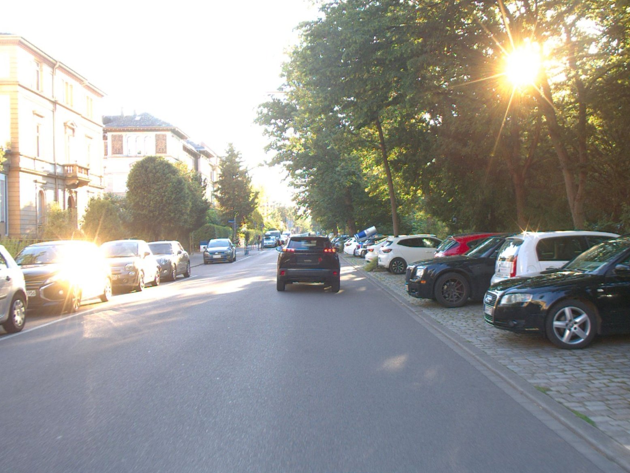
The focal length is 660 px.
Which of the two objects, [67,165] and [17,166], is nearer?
[17,166]

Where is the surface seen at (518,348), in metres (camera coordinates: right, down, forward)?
(2.64, 1.39, 8.51)

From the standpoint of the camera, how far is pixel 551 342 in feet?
29.0

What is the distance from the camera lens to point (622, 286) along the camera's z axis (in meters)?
8.60

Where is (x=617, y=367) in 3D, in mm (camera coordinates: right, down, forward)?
(3345, 1374, 7203)

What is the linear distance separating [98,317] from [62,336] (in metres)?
2.45

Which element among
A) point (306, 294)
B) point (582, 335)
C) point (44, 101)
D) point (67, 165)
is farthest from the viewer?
point (67, 165)

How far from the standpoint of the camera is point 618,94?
65.5 ft

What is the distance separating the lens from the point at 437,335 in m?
10.0

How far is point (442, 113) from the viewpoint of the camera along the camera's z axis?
2943cm

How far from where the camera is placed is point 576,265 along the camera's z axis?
30.3ft

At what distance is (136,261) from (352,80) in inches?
321

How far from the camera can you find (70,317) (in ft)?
40.0

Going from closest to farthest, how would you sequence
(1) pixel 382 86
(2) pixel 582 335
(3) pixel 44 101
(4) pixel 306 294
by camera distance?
(2) pixel 582 335
(4) pixel 306 294
(1) pixel 382 86
(3) pixel 44 101

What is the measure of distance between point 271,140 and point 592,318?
54.8 m

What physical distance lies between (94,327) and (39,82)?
36240 mm

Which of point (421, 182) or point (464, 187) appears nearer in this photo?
point (421, 182)

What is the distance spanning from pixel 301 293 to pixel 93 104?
132ft

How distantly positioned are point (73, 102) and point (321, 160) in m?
19.6

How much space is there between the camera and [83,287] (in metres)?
14.5

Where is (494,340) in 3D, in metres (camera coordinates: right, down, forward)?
(2.50, 1.38, 9.11)

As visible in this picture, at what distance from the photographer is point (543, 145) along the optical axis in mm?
25721

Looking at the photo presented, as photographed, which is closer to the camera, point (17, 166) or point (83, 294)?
point (83, 294)
